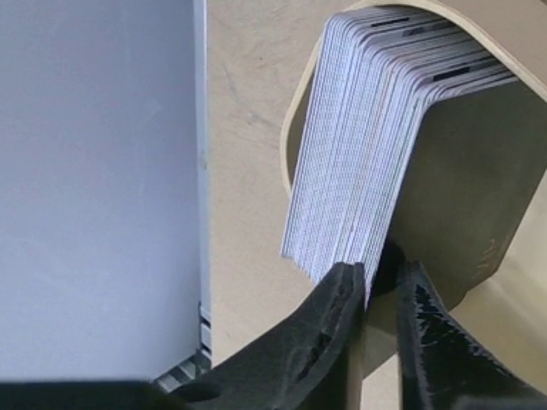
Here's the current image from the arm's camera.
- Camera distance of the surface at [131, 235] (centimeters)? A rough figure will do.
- ~39 cm
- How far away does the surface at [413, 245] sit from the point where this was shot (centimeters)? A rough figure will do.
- ~15 cm
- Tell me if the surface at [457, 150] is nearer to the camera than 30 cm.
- yes
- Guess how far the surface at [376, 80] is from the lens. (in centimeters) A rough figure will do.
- ~13 cm
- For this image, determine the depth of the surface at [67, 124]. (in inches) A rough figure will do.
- ~13 in
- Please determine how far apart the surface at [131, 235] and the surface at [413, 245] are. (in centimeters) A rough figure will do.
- ~27 cm
